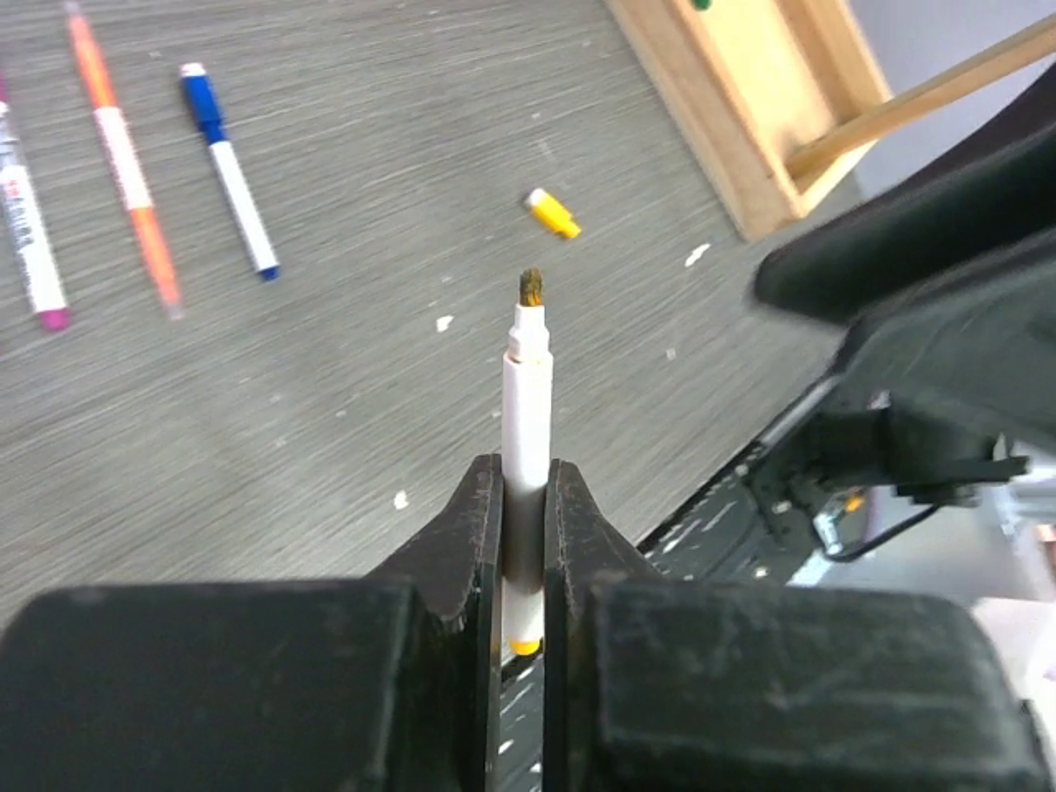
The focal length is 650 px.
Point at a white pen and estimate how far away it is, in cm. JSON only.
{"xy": [203, 103], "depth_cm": 31.5}
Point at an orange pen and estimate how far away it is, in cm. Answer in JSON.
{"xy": [111, 124], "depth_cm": 29.7}
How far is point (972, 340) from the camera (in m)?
0.117
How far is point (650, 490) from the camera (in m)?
0.453
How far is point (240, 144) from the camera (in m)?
0.334
